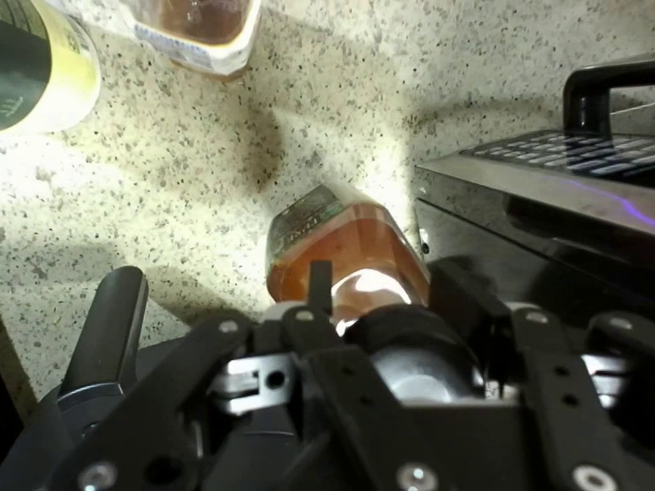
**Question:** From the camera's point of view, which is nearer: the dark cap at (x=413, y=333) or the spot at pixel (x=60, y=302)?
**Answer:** The dark cap at (x=413, y=333) is closer.

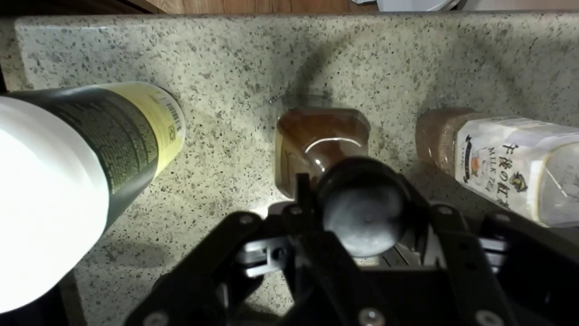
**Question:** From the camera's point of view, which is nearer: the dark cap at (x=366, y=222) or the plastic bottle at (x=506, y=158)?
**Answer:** The dark cap is closer.

